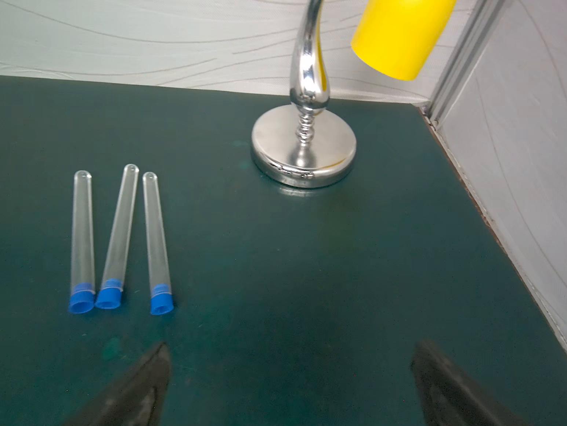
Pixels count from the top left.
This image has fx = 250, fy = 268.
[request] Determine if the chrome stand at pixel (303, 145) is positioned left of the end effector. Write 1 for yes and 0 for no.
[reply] 0
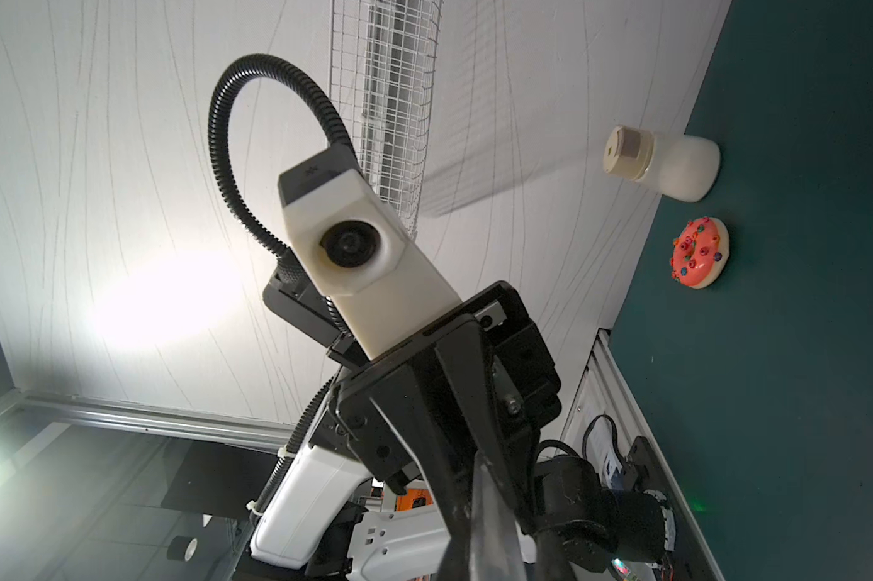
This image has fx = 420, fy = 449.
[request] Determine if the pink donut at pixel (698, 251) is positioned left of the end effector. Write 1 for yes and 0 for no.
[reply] 0
